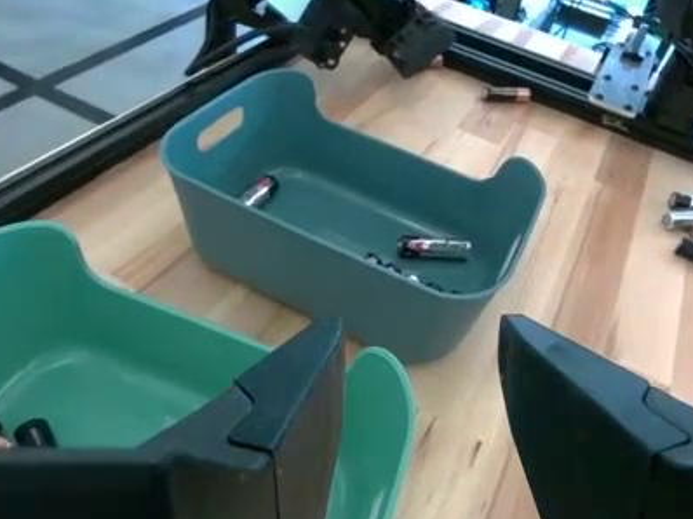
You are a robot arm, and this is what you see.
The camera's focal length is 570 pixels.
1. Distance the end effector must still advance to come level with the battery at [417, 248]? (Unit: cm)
26 cm
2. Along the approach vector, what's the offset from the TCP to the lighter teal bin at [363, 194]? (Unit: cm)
31 cm
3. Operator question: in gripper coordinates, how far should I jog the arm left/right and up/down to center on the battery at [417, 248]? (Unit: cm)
Right 2 cm, then down 8 cm
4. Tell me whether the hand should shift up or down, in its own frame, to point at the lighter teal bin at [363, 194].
Down
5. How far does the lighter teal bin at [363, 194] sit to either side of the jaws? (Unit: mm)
Left 20 mm
